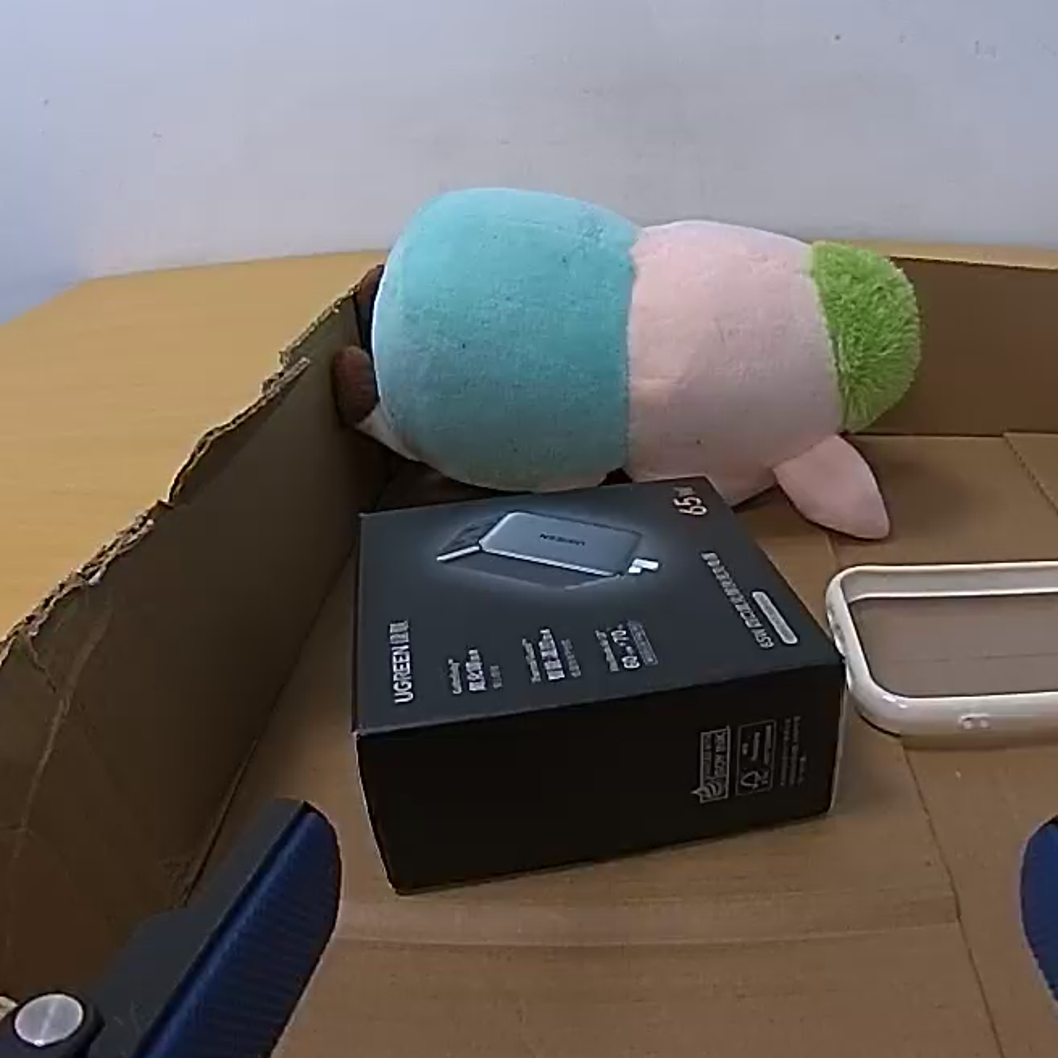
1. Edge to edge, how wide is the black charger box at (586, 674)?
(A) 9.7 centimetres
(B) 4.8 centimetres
(A)
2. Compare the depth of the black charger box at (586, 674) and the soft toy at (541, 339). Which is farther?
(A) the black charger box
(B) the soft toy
(B)
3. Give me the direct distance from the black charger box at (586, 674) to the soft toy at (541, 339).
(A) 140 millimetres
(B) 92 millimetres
(A)
